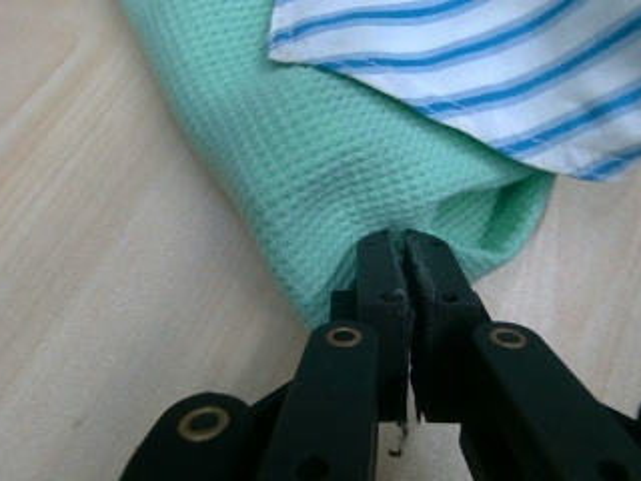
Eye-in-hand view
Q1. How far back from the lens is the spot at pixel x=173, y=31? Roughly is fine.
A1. 10cm

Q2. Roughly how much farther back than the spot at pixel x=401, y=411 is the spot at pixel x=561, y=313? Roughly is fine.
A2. 4cm

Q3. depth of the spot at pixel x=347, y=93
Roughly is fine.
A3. 10cm

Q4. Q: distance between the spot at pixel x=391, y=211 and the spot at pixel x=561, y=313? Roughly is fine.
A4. 6cm

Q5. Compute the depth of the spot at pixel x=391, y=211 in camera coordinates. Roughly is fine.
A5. 9cm

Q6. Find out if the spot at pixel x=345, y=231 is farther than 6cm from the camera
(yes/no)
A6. Yes

